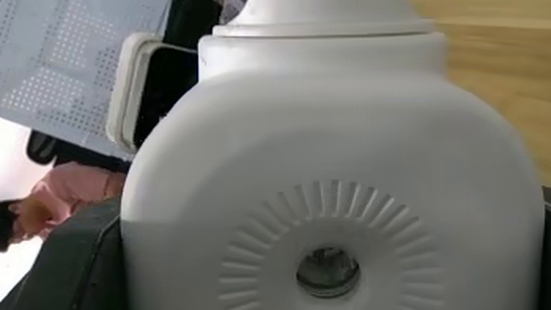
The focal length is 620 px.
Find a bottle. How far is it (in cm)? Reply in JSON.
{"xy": [332, 211], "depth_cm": 7.8}
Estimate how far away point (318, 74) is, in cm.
7.9
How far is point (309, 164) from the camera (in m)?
0.077
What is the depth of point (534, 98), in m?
0.467
